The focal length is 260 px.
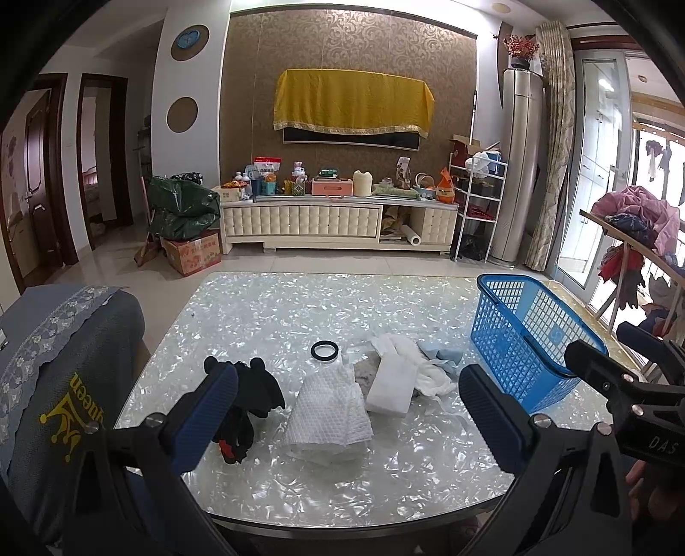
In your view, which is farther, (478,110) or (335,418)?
(478,110)

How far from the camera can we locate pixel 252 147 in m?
1.69

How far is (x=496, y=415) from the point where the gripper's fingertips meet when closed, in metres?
0.08

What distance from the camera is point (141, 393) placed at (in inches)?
11.76

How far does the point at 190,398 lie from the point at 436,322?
511mm

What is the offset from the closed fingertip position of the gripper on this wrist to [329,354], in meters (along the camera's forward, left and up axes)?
(0.299, 0.027, -0.079)

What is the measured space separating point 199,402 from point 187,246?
5.296ft

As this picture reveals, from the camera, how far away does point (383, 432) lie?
30.7cm

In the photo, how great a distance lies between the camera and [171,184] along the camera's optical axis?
1.33m

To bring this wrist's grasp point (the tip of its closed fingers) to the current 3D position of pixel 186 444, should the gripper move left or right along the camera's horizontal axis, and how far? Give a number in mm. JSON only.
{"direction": "left", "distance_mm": 50}

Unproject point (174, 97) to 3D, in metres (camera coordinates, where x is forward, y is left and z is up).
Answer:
(1.349, 1.377, 1.531)

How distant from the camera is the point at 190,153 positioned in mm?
1626

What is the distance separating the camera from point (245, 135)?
164.4cm

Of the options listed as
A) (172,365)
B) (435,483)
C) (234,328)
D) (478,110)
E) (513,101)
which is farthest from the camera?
(478,110)

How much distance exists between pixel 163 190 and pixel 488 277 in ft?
5.88

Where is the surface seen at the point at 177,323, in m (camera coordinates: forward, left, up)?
(0.455, 0.345, -0.076)

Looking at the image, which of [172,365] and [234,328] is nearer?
[172,365]

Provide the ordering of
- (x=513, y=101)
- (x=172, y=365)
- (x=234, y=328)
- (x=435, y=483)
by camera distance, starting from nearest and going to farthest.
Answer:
(x=435, y=483) < (x=172, y=365) < (x=234, y=328) < (x=513, y=101)

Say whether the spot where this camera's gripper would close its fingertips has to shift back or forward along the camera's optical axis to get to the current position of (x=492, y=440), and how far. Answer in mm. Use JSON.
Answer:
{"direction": "back", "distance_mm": 60}

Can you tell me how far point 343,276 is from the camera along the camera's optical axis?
672 millimetres

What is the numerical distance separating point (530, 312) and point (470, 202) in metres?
1.56

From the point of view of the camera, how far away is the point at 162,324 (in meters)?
1.06

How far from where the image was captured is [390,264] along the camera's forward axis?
1.71m

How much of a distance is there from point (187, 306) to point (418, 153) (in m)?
1.88

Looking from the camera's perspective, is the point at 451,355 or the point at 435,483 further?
the point at 451,355

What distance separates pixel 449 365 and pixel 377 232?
4.850 ft

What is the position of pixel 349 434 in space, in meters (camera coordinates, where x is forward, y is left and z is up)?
(0.261, -0.004, -0.165)
